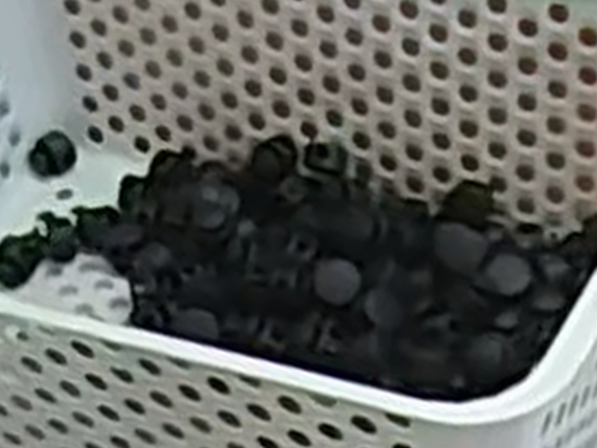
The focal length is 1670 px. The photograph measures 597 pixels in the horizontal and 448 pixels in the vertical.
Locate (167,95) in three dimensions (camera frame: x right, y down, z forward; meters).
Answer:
(-0.052, -0.052, 0.679)

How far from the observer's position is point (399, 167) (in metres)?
0.646

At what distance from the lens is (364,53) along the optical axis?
62.6 centimetres

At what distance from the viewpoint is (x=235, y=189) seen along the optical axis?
0.662 metres

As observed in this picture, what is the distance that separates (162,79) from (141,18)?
1.03 inches

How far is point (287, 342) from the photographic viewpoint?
579 millimetres

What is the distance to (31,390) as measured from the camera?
522 mm

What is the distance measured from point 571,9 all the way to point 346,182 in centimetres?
11.2

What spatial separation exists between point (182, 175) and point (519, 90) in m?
0.148

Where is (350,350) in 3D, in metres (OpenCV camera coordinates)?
(0.018, 0.043, 0.571)

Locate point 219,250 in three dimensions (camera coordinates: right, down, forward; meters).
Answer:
(-0.029, 0.010, 0.624)

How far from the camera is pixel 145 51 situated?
0.673 meters

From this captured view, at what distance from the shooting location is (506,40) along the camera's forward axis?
1.949 feet

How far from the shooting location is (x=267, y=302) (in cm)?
59.3

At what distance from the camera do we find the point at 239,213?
2.117 feet

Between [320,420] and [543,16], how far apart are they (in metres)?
0.194

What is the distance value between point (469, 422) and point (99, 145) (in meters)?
0.317

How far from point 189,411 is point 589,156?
0.655 feet
